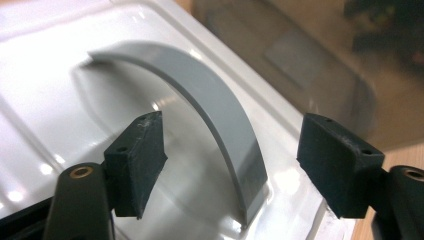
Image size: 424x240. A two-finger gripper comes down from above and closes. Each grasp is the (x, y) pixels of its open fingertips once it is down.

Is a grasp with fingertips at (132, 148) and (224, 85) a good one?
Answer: Yes

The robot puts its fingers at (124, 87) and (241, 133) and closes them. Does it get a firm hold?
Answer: No

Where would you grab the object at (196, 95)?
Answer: [[107, 106], [252, 122]]

